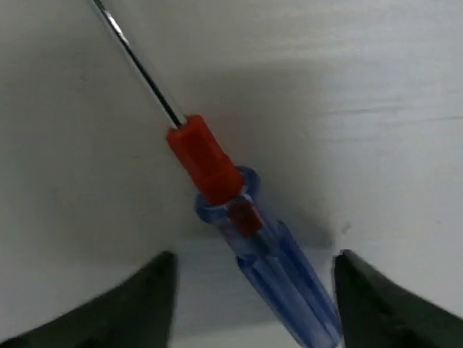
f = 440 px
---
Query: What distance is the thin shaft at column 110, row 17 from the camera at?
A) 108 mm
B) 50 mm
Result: A
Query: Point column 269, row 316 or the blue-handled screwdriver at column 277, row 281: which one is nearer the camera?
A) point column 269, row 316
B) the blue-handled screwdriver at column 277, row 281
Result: B
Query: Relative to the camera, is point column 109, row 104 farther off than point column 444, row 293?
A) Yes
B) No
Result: B
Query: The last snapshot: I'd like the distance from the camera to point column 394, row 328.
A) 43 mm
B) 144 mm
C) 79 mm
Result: C
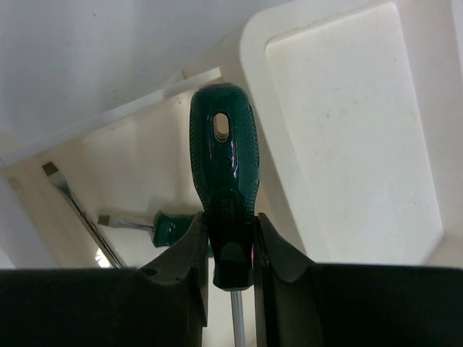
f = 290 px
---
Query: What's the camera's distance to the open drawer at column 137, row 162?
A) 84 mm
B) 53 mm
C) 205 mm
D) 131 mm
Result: C
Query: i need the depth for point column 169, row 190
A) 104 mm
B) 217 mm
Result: B
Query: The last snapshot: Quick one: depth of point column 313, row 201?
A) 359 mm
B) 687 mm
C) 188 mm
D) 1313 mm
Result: C
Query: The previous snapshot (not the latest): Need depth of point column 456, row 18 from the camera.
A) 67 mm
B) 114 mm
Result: B
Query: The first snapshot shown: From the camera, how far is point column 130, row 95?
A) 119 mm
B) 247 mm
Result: A
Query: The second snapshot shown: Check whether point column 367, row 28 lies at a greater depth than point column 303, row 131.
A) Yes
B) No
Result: A
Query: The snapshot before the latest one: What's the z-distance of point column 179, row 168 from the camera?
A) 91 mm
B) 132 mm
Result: B
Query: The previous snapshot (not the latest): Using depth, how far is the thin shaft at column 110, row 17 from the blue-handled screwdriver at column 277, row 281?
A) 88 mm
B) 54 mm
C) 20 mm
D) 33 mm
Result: A
